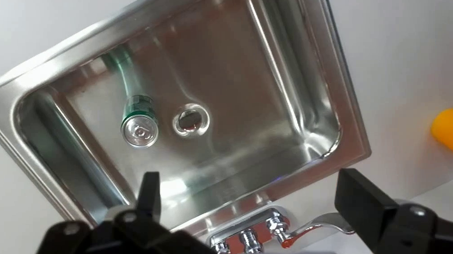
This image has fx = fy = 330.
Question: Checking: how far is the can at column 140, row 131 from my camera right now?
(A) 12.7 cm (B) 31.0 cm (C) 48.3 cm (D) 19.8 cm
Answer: C

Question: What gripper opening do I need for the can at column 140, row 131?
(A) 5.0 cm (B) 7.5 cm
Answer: A

